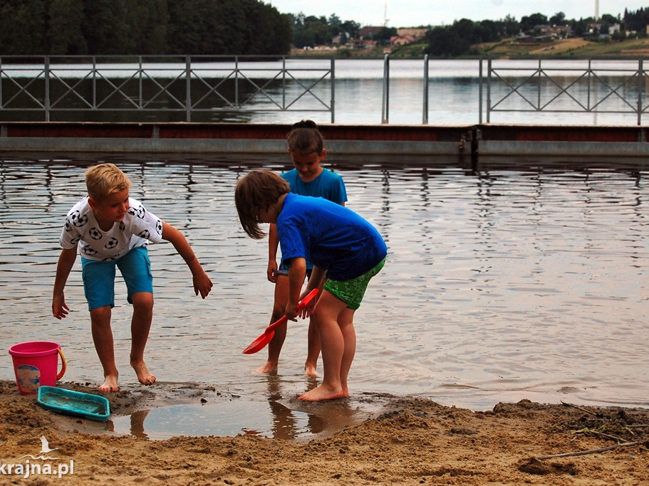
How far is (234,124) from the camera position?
18464mm

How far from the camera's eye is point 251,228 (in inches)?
177

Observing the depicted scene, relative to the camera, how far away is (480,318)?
656 centimetres

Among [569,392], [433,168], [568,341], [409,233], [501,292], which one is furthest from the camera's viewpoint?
[433,168]

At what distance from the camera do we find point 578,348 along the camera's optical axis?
19.2 feet

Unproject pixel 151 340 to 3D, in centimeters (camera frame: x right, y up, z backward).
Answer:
(-110, -62, -599)

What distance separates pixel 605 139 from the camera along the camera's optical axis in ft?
59.6

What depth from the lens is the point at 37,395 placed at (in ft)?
15.1

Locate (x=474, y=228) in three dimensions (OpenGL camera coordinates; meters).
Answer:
(1.62, 0.15, -10.18)

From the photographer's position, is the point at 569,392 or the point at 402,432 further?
the point at 569,392

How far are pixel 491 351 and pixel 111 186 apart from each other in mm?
2640

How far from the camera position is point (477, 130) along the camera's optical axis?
59.9ft

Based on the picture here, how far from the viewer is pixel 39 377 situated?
184 inches

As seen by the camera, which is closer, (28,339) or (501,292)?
(28,339)

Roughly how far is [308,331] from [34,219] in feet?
18.6

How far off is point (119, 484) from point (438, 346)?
285 centimetres

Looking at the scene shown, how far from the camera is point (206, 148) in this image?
18.4m

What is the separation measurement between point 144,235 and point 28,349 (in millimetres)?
847

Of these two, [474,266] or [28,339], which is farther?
[474,266]

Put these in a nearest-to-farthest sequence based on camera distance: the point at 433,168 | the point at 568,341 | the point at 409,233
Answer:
the point at 568,341, the point at 409,233, the point at 433,168

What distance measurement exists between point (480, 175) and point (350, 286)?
35.6 ft

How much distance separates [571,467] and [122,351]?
2.99 meters

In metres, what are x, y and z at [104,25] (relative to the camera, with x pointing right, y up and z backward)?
(-16.97, 16.75, -72.68)
